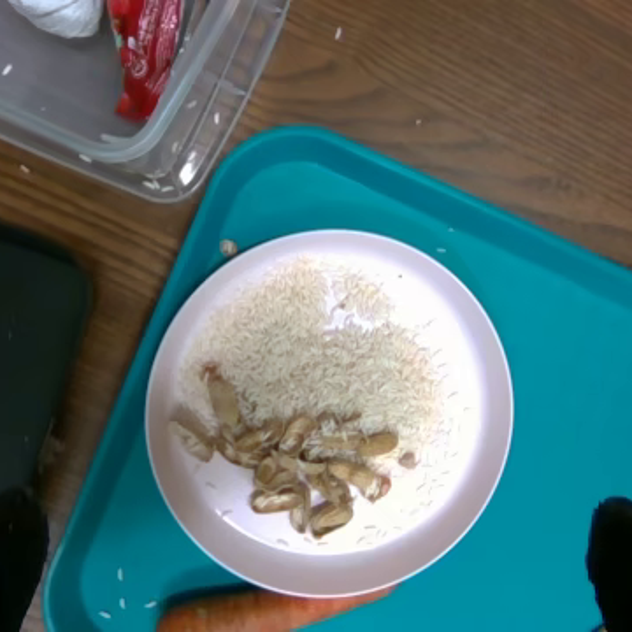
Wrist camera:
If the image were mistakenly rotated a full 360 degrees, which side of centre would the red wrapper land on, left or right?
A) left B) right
A
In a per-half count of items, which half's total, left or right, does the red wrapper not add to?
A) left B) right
B
